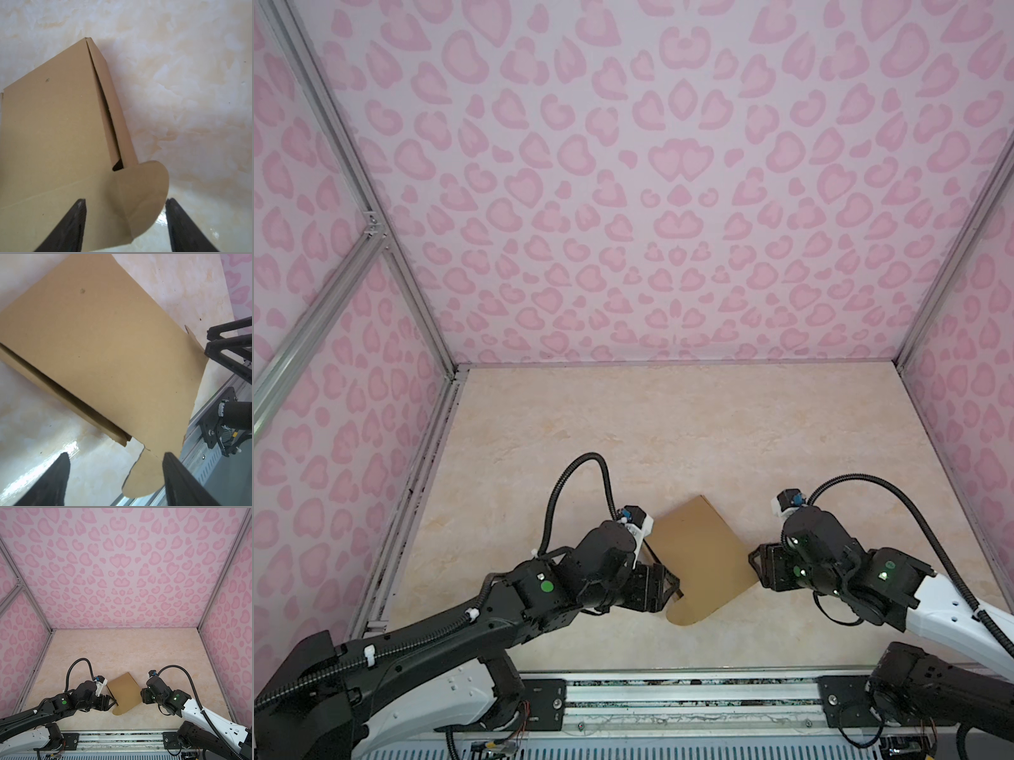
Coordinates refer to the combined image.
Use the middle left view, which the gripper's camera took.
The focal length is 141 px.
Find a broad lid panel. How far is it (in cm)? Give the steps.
Position in the image: (94, 345)
Opposite edges: (35, 283), (194, 404)
Apparent size = sqrt((194 - 35)^2 + (404 - 283)^2) = 200 px
Physical size: about 20.0 cm
Distance = focal length * physical size / apparent size = 141 * 20.0 / 200 = 14.1 cm
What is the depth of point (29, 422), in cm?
15.2
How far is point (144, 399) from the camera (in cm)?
14.2
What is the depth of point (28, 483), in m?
0.147
